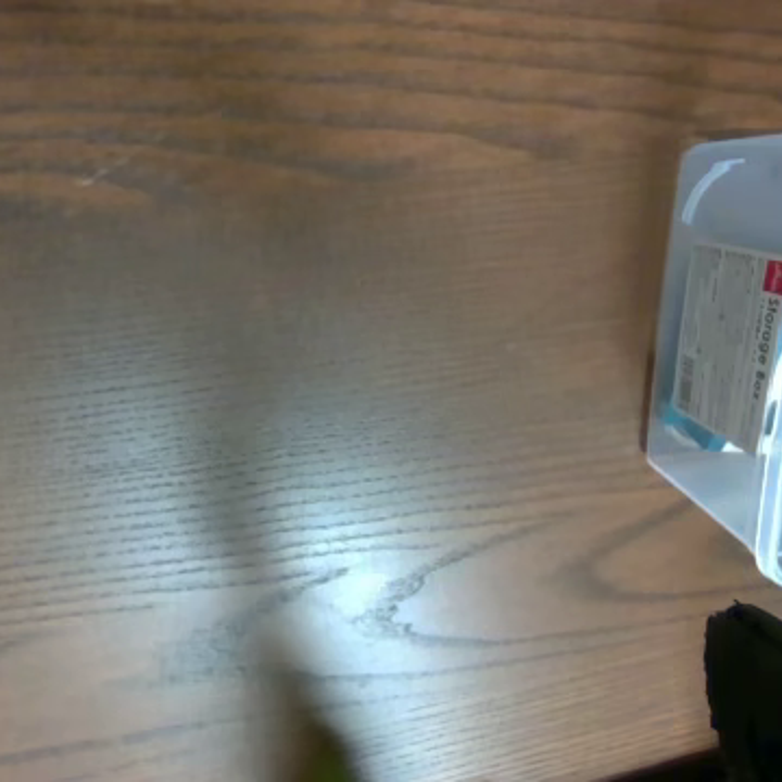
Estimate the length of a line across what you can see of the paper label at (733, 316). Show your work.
Actual size ≈ 8.0 cm
Edge pixels: (715, 432), (744, 247)
Apparent size = √((744 − 715)² + (432 − 247)²) = 187 px
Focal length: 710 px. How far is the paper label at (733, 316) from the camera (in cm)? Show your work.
Distance = focal length × actual size ÷ apparent size = 710 × 8.0 ÷ 187 = 30.4 cm
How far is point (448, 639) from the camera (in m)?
0.38
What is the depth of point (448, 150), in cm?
29.7
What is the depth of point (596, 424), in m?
0.36
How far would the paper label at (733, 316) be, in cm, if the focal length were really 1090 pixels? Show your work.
Distance = focal length × actual size ÷ apparent size = 1090 × 8.0 ÷ 187 = 46.6 cm
